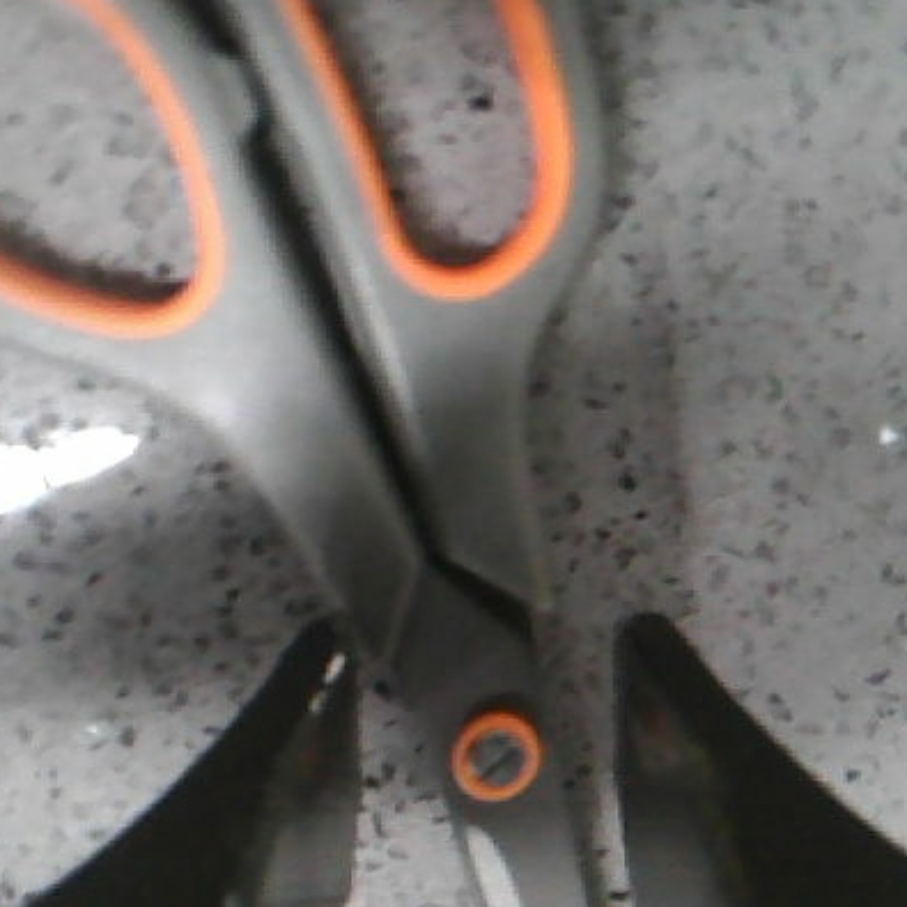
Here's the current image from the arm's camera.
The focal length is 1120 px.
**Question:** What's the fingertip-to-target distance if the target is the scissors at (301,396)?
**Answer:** 0.038 metres from the fingertips.

